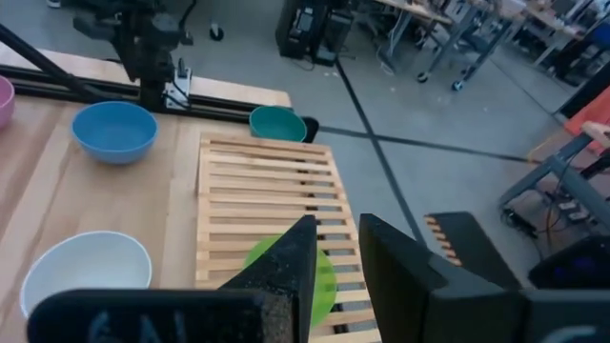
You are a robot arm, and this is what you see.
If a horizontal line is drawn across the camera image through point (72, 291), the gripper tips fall above it.
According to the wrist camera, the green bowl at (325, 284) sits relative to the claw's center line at 22 cm down.
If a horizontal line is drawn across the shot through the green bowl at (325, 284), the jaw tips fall above it.
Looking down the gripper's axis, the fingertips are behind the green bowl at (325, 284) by 23 cm.
